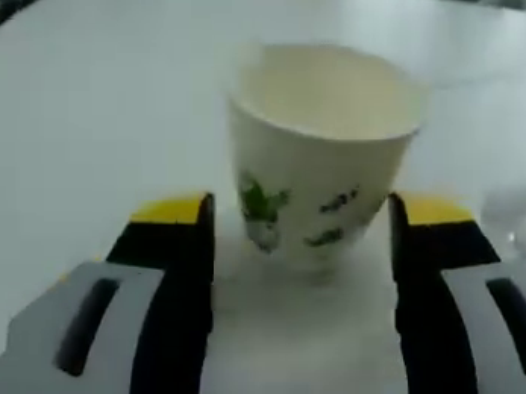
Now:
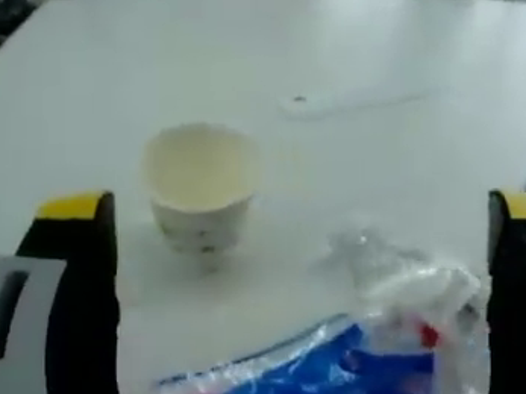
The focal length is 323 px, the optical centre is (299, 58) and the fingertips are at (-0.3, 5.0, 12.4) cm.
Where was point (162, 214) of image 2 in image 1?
[270, 159]
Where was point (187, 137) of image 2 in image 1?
[301, 53]
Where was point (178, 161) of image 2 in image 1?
[291, 83]
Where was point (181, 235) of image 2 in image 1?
[292, 210]
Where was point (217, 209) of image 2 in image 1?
[380, 141]
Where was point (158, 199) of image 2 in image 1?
[270, 121]
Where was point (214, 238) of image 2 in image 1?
[350, 212]
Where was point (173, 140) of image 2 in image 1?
[279, 57]
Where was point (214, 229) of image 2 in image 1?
[369, 186]
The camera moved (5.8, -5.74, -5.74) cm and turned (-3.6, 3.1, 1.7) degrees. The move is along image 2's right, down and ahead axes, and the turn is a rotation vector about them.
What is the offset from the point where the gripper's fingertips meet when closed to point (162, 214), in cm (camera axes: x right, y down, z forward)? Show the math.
Match in image 1: (270, 159)
Lens distortion: too large to triangulate
Depth by eye: about 13.9 cm
Right of the camera: about -6.9 cm
Down from the camera: about 7.9 cm
Offset = (right, down, depth) - fingertips = (-6.9, 7.9, 13.9) - (-0.3, 5.0, 12.4) = (-6.6, 2.9, 1.5) cm
Between the fingers? no
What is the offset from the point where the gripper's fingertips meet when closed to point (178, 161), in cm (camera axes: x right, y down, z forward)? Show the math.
Match in image 1: (291, 83)
Lens distortion: too large to triangulate
Depth by eye: about 16.3 cm
Right of the camera: about -6.7 cm
Down from the camera: about 5.7 cm
Offset = (right, down, depth) - fingertips = (-6.7, 5.7, 16.3) - (-0.3, 5.0, 12.4) = (-6.4, 0.7, 3.9) cm
Between the fingers? no
